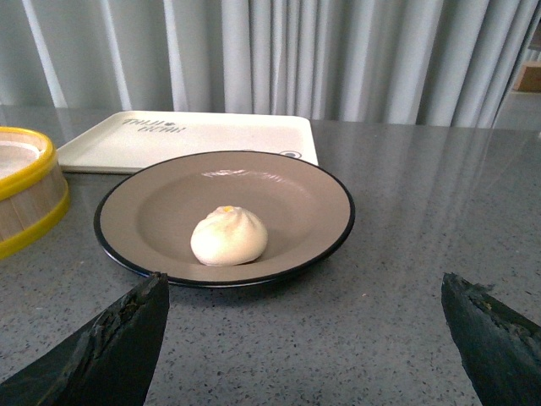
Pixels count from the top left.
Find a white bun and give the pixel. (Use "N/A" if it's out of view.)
column 229, row 235
